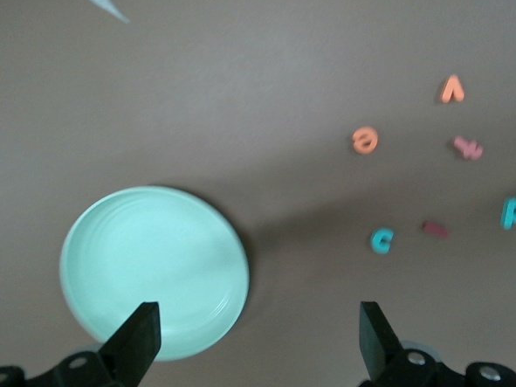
### Moving forward 10cm along where it's aimed, does the hand stay short of the green plate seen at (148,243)? Reply YES or NO.
YES

### In order to align with the green plate, should the arm translate left or right?
left

